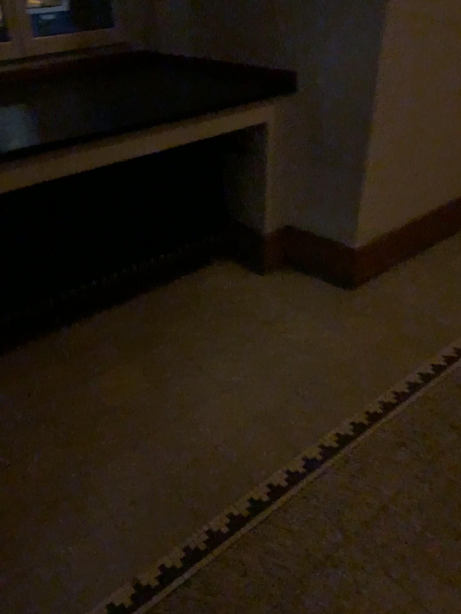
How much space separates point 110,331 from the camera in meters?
2.29

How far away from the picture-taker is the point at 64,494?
1.61m

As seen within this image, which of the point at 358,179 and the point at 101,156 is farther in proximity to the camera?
the point at 358,179

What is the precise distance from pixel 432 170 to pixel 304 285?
851 mm

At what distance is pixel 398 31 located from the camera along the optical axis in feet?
6.49

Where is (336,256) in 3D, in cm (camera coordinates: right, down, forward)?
(53, -22, 251)

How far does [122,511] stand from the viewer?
156 centimetres

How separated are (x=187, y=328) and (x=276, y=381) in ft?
1.68

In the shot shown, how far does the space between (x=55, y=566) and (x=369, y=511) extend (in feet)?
3.04

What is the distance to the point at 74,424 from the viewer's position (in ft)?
6.06

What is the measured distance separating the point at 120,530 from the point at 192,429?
0.43 m

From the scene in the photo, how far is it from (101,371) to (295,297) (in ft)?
3.25

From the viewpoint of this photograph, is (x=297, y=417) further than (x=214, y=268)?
No

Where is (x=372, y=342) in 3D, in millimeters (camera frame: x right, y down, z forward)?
(614, 183, 2184)

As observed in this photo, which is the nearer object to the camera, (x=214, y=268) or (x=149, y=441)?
(x=149, y=441)

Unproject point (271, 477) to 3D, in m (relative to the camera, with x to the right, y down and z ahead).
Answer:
(0.14, 0.57, 1.65)

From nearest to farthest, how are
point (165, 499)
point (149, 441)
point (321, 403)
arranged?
point (165, 499) → point (149, 441) → point (321, 403)

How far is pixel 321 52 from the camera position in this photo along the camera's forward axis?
212cm

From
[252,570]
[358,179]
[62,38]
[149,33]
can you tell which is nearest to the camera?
[252,570]

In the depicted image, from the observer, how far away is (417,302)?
95.5 inches

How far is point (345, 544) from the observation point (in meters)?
1.45

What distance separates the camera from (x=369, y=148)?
217 centimetres

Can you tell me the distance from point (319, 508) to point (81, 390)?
39.3 inches
